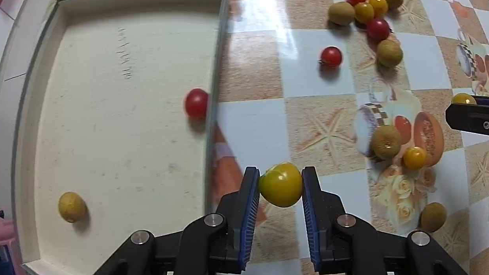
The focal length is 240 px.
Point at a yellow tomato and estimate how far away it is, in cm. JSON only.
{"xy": [281, 184], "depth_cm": 10.9}
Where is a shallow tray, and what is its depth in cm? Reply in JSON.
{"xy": [121, 87], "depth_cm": 18.0}
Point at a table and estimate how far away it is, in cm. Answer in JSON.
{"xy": [318, 63], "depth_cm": 21.0}
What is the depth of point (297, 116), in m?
0.196
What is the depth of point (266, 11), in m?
0.219
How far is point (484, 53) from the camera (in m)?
0.244
